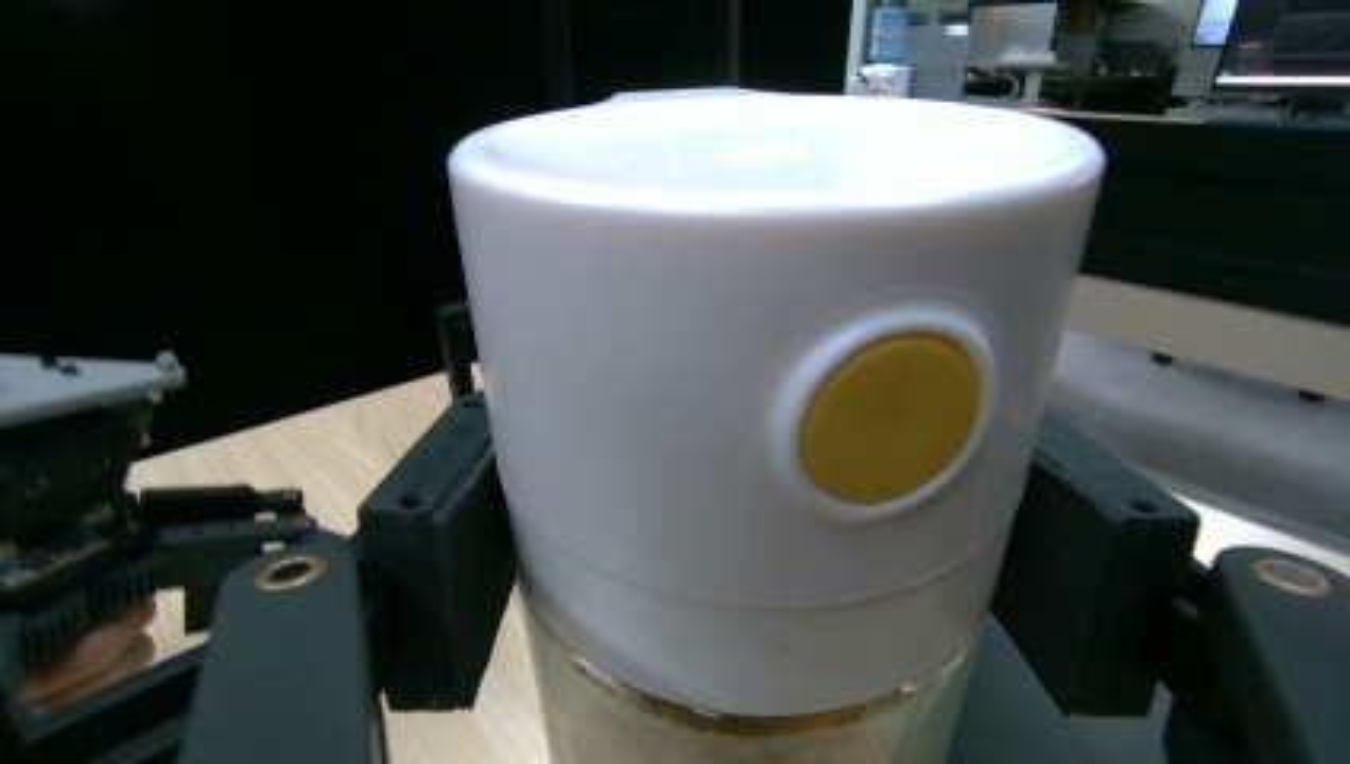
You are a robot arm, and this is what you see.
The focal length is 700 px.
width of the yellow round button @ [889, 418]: 1.4 centimetres.
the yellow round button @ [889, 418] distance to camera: 5.0 centimetres.
